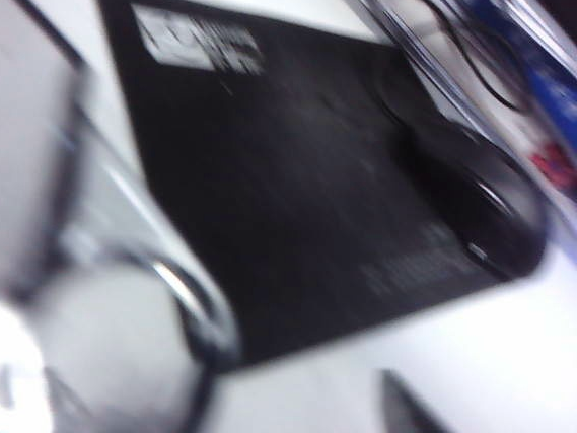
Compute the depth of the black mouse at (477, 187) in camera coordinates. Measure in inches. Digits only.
10.4
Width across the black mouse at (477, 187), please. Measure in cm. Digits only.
5.3
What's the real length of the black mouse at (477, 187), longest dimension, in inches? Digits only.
4.1
